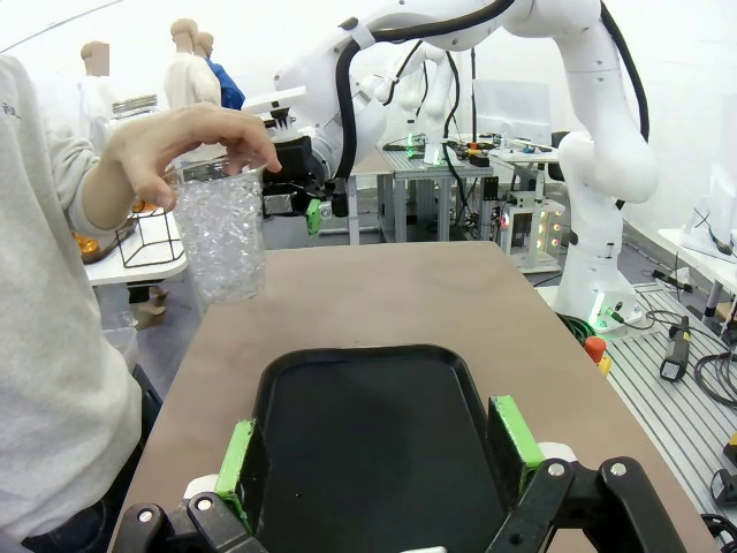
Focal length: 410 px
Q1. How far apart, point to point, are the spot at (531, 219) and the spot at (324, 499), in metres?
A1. 2.653 m.

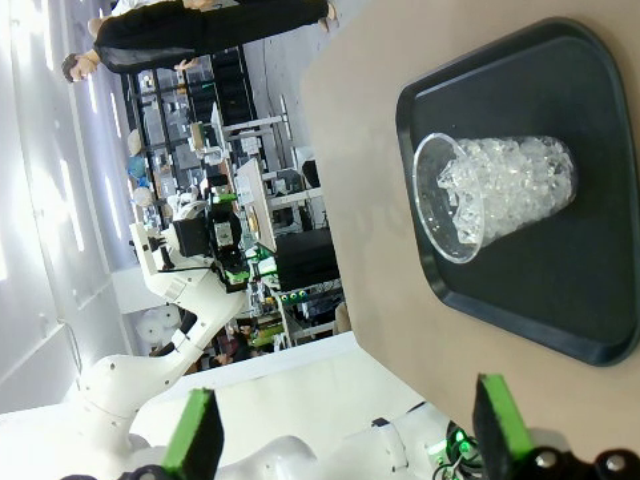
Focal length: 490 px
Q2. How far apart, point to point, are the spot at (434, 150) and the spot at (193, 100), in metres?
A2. 5.248 m.

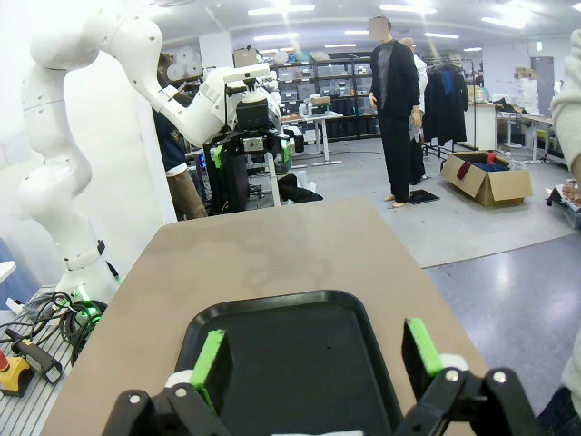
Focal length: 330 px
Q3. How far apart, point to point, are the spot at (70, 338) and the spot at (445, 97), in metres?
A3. 4.713 m.

